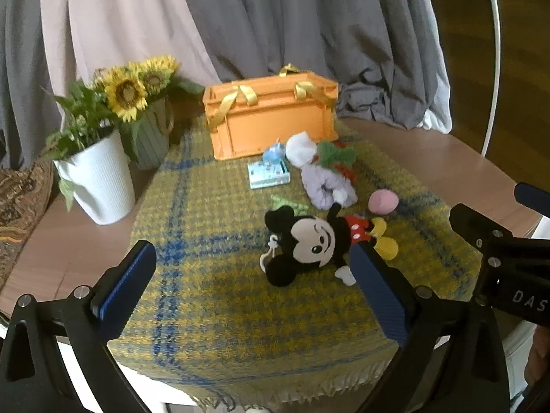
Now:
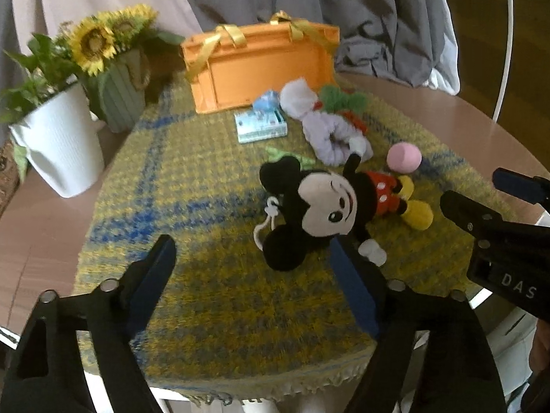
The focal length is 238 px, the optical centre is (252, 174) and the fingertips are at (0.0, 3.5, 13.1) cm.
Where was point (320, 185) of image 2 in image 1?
[307, 227]
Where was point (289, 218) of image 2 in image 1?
[285, 249]
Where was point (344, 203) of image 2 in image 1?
[323, 240]
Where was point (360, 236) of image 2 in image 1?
[338, 263]
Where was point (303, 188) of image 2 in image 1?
[294, 229]
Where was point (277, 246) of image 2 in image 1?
[276, 269]
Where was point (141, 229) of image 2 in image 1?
[173, 254]
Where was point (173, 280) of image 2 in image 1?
[199, 292]
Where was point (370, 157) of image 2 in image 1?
[354, 202]
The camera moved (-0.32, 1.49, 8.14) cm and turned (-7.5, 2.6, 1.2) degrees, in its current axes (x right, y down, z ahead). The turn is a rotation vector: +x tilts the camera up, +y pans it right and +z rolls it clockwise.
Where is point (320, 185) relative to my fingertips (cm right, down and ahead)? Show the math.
Same point in image 1: (307, 227)
Lens distortion: small
With the camera's turn undone = (307, 227) rotated by (7.5, -2.6, -1.2) degrees = (295, 194)
Shift in x = 295 - 320 = -25 px
Pixels from centre = 295 - 252 = 43 px
Depth = (focal length × move right - pixels from centre × move ahead) / shift = (238 × (-0.32) - 43 × 8.14) / (-25) = (-76.16 - 350.02) / (-25) = -426.18 / (-25) = 17.0 cm
Right of the camera ≈ 5.1 cm
Down from the camera ≈ 0.9 cm
From the fingertips = (right, down, depth) - fingertips = (5.1, 0.9, 17.0) - (0.0, 3.5, 13.1) = (5.1, -2.6, 3.9) cm
Between the fingers? no
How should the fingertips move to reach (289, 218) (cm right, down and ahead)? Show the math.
Same point in image 1: (285, 249)
Lens distortion: small
With the camera's turn undone = (285, 249) rotated by (7.5, -2.6, -1.2) degrees = (274, 215)
Shift in x = 274 - 289 = -15 px
Pixels from centre = 274 - 252 = 22 px
Depth = (focal length × move right - pixels from centre × move ahead) / shift = (238 × (-0.32) - 22 × 8.14) / (-15) = (-76.16 - 179.08) / (-15) = -255.24 / (-15) = 17.0 cm
Right of the camera ≈ 2.8 cm
Down from the camera ≈ 3.2 cm
From the fingertips = (right, down, depth) - fingertips = (2.8, 3.2, 17.0) - (0.0, 3.5, 13.1) = (2.8, -0.3, 3.9) cm
Between the fingers? no
